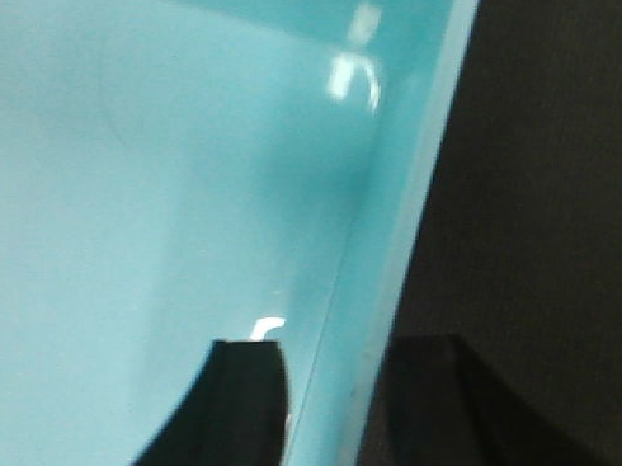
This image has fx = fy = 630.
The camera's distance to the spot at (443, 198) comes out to 8.9in.
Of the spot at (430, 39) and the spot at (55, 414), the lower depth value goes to the spot at (430, 39).
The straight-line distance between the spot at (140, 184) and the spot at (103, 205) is 0.6in.
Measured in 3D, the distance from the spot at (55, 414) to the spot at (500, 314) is 6.2in.
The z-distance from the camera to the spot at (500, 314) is 8.8in.
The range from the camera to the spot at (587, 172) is 8.7in.
